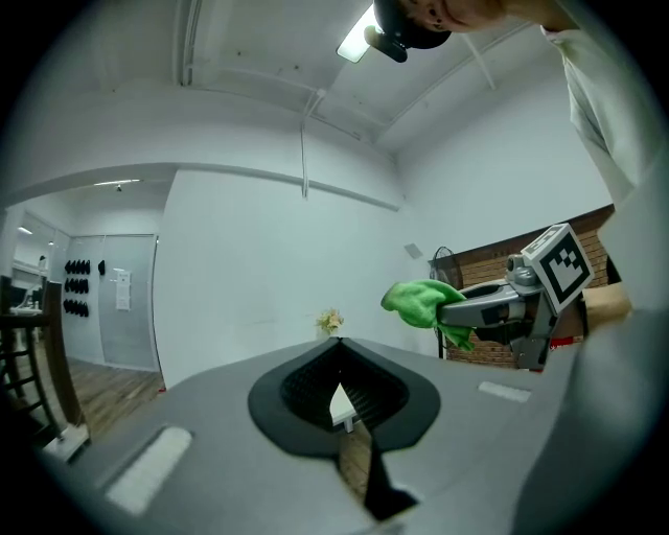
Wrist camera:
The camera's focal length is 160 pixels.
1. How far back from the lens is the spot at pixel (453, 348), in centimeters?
151.7 centimeters or so.
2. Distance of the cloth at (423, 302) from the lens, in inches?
The camera is 6.2 inches from the cloth at (423, 302).
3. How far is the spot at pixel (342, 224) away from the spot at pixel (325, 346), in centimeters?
My estimate is 140.3 centimeters.
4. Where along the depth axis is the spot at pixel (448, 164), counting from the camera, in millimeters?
Estimated at 1476 millimeters.
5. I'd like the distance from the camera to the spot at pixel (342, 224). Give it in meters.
Roughly 1.430 meters.
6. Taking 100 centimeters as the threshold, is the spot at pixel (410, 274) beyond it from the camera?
yes
